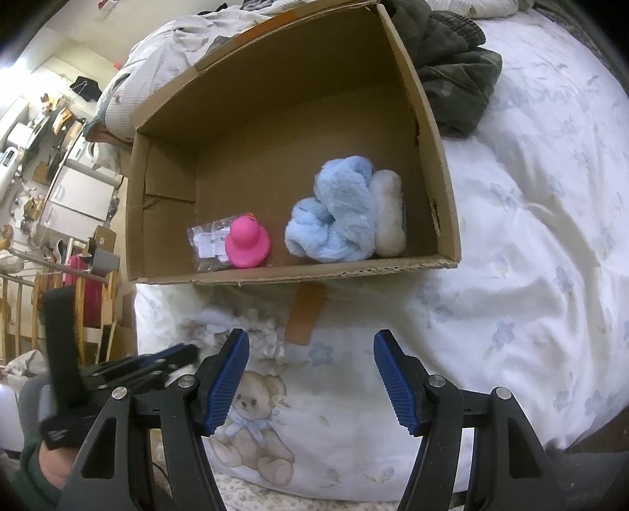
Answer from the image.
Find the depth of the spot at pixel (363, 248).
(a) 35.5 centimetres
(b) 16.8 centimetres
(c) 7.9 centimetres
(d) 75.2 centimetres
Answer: (b)
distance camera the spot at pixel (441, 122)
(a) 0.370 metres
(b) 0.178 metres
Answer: (b)
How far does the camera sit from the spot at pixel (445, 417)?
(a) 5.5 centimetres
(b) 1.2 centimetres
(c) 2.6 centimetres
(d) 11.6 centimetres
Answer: (a)
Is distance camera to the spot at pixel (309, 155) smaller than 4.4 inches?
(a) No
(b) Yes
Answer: (a)
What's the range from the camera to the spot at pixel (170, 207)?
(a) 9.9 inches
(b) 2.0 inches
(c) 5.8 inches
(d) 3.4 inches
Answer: (a)
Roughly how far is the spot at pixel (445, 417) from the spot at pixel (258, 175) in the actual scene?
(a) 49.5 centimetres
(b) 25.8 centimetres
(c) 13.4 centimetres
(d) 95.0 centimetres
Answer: (b)
